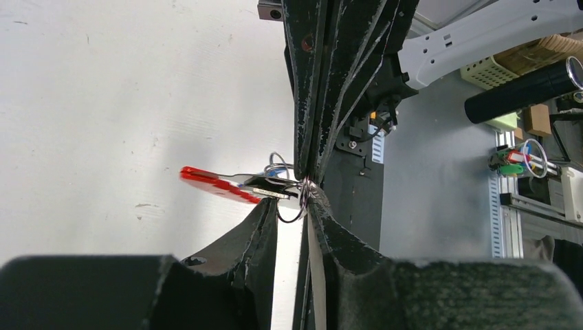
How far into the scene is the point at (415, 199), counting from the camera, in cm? 60.2 cm
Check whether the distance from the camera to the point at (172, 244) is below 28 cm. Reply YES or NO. NO
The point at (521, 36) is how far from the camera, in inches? 13.9 in
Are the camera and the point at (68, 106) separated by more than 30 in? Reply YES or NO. NO
